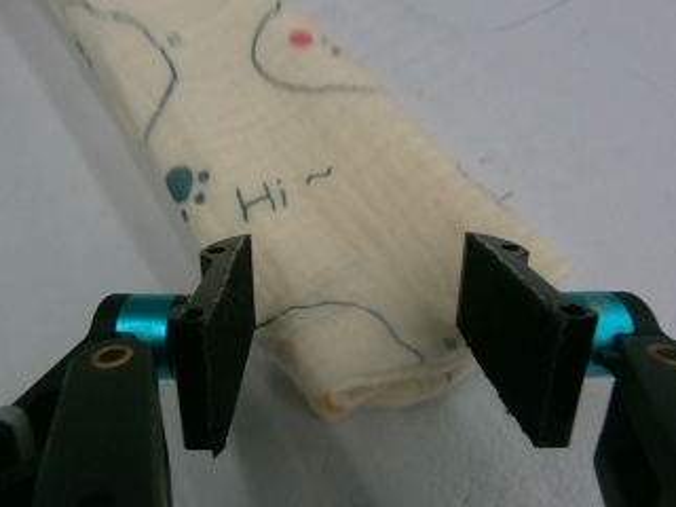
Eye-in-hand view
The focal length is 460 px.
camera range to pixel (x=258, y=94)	14.4 cm.
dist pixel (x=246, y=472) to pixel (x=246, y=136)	8.9 cm.
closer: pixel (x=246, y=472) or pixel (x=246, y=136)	Pixel (x=246, y=472).
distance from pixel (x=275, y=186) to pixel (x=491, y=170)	7.0 cm.
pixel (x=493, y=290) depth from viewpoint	8.3 cm.
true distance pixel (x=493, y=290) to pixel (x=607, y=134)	10.3 cm.
